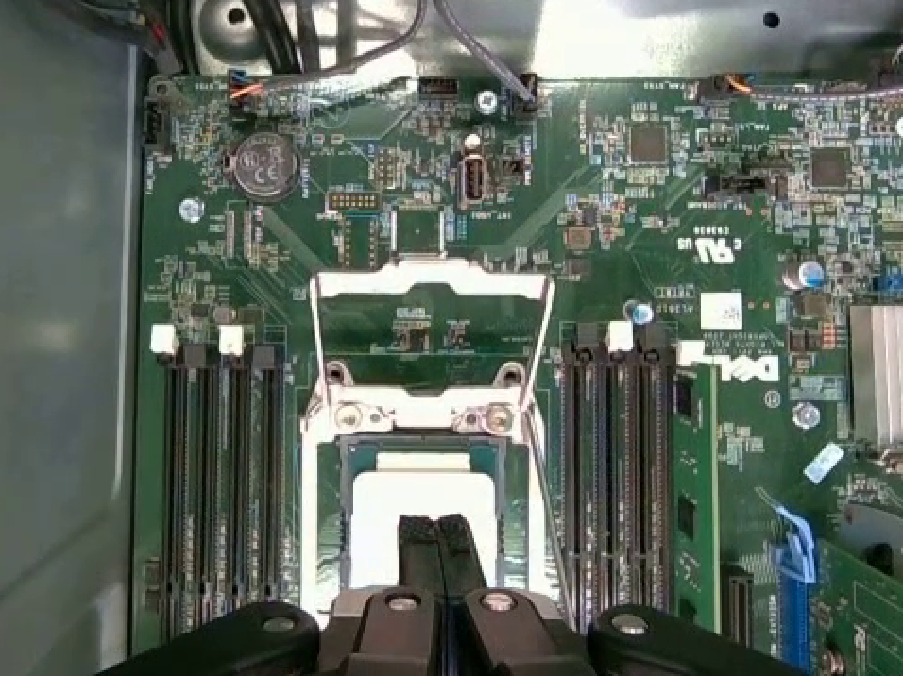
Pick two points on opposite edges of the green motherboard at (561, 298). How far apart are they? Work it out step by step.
Actual size ≈ 16.3 cm
Edges: (559, 600), (564, 79)
Size in the image = sqrt((564 - 559)^2 + (600 - 79)^2) = 521 px
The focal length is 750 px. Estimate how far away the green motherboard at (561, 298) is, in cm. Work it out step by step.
Depth = focal length * actual size / size in the image = 750 * 16.3 / 521 = 23.5 cm
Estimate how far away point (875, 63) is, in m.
0.236
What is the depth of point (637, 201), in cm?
23.8
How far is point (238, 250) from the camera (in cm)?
23.9
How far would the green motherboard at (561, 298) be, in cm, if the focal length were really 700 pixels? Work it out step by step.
Depth = focal length * actual size / size in the image = 700 * 16.3 / 521 = 21.9 cm
